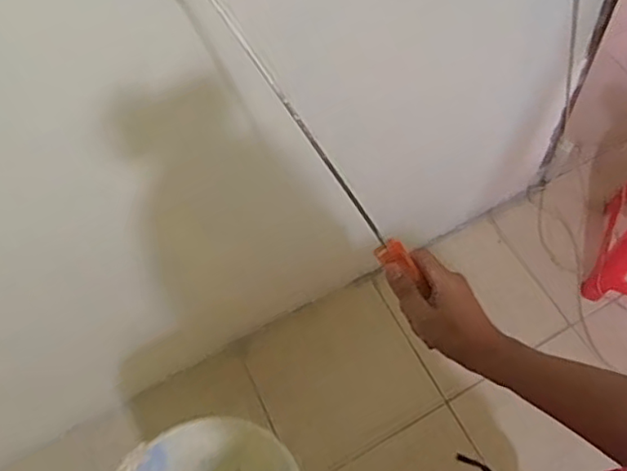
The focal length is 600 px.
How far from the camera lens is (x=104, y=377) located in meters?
1.635

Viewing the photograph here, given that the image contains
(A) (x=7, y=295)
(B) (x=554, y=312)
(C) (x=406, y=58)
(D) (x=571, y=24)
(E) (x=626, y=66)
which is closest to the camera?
(D) (x=571, y=24)

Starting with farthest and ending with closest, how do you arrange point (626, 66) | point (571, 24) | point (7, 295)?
point (626, 66), point (7, 295), point (571, 24)

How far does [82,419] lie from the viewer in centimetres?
163.5

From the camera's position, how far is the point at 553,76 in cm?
134.5

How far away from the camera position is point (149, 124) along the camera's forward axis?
120.0cm

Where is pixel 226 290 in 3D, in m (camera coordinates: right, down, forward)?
(-0.224, 0.140, 1.628)

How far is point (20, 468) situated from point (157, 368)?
38.8 cm

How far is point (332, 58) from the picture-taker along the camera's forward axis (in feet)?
4.513

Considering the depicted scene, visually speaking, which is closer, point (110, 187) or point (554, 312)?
point (110, 187)

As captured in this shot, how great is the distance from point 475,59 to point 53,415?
53.58 inches

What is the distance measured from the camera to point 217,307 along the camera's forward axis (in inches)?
65.48

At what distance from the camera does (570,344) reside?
1.674 metres

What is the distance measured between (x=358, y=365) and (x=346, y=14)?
920 mm

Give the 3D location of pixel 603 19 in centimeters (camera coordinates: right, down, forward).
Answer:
(64.7, -48.1, 125.0)

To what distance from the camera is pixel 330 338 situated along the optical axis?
168.2 centimetres

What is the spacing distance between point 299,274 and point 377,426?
17.77 inches

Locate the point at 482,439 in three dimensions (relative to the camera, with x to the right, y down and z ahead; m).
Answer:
(0.433, 0.518, 1.545)

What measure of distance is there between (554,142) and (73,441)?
149.6 centimetres

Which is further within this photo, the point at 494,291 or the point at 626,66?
the point at 626,66

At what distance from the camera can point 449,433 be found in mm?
1562

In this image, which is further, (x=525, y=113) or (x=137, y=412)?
(x=137, y=412)

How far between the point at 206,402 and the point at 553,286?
1026mm
